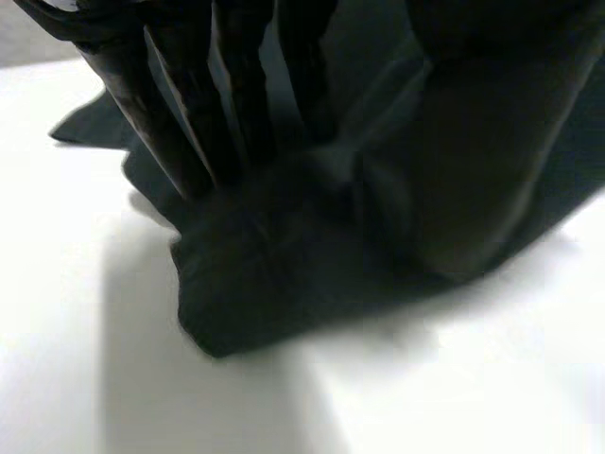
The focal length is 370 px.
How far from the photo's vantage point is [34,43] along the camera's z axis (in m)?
0.560

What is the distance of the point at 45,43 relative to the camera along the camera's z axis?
22.36 inches

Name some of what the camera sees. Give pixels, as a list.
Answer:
- bunched cloth [285,285]

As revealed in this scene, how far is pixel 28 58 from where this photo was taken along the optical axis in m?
0.559
